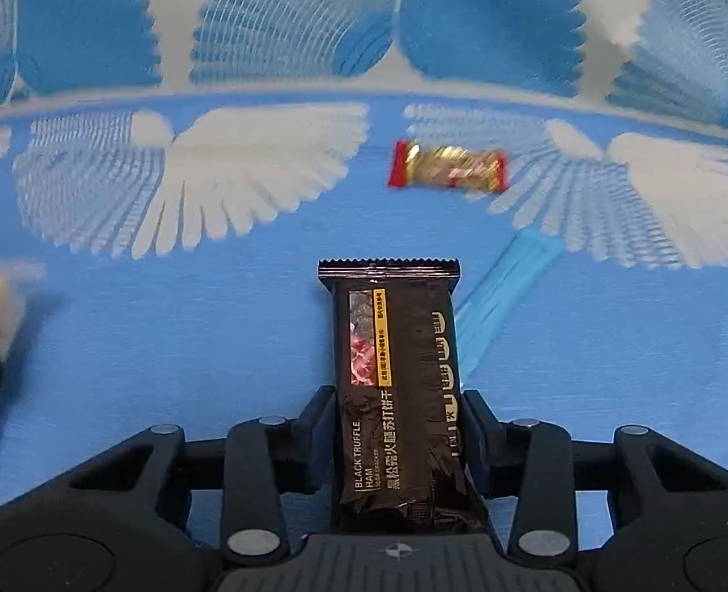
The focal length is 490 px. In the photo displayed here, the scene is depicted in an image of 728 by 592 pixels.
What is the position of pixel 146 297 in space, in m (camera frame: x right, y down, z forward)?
(-0.103, 0.001, 0.219)

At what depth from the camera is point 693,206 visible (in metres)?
0.270

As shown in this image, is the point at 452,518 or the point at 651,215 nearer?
the point at 452,518

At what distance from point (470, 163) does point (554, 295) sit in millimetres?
106

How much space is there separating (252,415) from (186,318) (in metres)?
0.060

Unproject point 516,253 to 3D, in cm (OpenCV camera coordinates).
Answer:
(7.7, -2.1, 24.0)

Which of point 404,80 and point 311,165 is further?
point 404,80

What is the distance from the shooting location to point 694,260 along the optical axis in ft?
0.777

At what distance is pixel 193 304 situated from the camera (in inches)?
8.51

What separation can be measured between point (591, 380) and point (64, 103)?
40.0 cm

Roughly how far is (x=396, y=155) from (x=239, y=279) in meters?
0.122

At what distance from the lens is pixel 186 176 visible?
282mm

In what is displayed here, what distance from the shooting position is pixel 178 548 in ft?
0.182

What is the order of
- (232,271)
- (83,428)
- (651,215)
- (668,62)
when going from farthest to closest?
(668,62) → (651,215) → (232,271) → (83,428)

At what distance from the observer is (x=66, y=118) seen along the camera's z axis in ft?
1.043

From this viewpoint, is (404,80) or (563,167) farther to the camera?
(404,80)

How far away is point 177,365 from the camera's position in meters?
0.193

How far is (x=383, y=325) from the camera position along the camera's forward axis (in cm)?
15.2

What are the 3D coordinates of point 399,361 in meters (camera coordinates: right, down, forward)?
(0.010, 0.019, 0.143)

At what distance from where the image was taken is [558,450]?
0.270ft

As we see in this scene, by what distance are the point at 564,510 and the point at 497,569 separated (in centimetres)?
1.8

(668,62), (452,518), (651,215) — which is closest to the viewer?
(452,518)

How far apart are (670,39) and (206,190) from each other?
34.2cm
